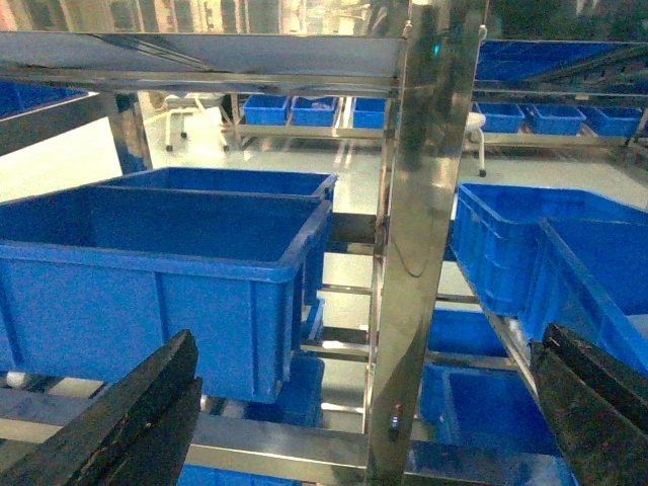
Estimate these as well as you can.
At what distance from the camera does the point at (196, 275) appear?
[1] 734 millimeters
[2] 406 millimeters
[2] 406 millimeters
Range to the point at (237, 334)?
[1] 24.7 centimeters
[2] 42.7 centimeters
[2] 42.7 centimeters
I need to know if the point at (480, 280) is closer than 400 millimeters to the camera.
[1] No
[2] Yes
[1] No
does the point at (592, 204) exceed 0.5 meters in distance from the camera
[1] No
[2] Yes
[2] Yes
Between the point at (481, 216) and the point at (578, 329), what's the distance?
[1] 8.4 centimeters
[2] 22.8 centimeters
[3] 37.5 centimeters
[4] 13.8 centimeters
[3] 37.5 centimeters
